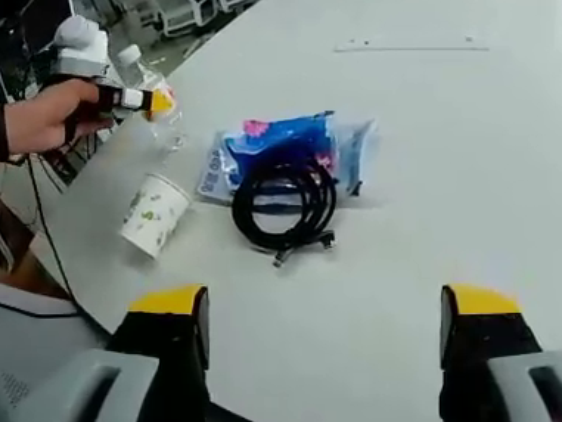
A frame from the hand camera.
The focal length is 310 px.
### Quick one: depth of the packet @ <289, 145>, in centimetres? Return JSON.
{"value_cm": 34}

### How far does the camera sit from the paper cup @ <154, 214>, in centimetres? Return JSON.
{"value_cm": 32}

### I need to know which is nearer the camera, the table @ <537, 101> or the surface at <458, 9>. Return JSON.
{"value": "table @ <537, 101>"}

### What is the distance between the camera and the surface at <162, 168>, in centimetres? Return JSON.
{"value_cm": 45}

